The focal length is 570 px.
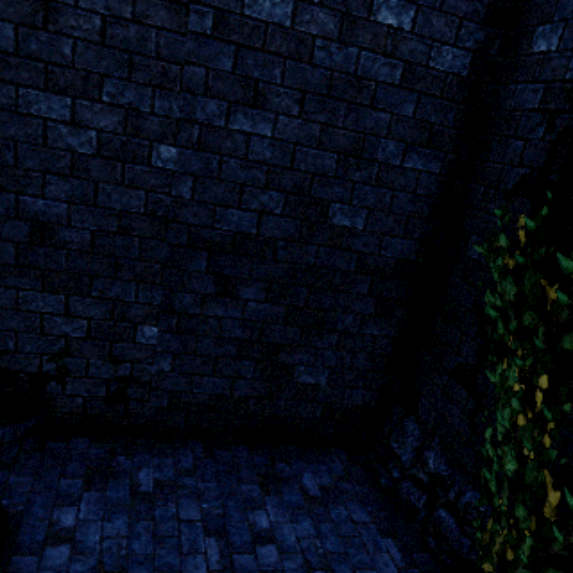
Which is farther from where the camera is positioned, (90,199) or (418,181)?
(418,181)

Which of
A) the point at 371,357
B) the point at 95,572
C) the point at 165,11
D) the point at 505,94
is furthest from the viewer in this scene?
the point at 371,357

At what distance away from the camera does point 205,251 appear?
16.6 feet

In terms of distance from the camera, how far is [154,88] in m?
4.68

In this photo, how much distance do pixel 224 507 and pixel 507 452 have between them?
7.79ft

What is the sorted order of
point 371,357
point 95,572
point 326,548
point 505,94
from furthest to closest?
1. point 371,357
2. point 505,94
3. point 326,548
4. point 95,572

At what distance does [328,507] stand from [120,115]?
359 centimetres

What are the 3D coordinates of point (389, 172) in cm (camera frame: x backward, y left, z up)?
(-522, -90, 93)

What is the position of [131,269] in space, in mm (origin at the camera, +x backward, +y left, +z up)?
(-4985, 1298, 94)

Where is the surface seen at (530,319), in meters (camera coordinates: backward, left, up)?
(-3.81, -1.64, -0.25)

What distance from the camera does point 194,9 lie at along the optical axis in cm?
461

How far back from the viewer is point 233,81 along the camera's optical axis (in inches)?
188

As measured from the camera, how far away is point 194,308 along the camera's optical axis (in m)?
5.19

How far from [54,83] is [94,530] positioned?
327 centimetres

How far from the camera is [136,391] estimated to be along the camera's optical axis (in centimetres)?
528

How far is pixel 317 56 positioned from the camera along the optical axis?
4.86 m

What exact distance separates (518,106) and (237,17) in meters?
2.23

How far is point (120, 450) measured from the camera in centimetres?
514

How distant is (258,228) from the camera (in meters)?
5.11

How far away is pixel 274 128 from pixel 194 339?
1.92m

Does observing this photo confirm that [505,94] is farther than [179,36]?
Yes

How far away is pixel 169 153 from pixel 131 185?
39 centimetres
